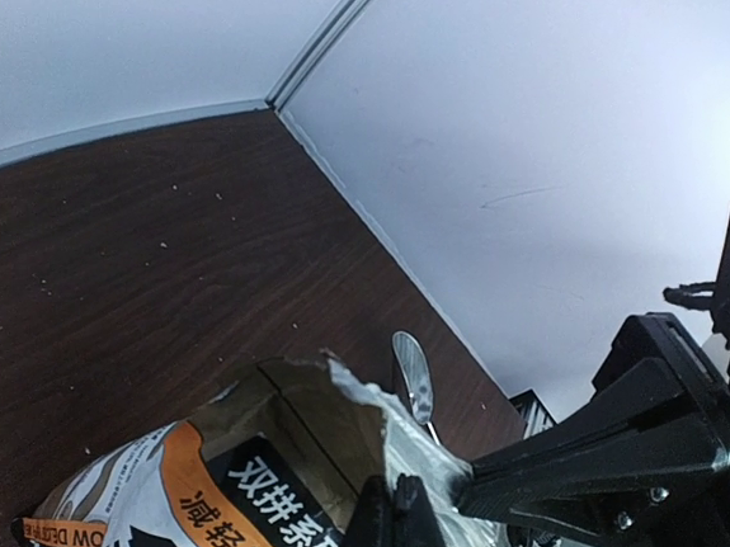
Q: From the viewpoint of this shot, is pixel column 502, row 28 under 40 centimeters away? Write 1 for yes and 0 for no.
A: 0
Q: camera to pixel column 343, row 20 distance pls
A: Approx. 60.4 centimeters
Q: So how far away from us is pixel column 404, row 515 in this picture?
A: Approx. 7.4 centimeters
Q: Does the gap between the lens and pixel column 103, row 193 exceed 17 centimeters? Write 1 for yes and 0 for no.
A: 1
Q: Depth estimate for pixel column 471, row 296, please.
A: Approx. 71.3 centimeters
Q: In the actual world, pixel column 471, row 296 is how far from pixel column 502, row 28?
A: Approx. 43.6 centimeters
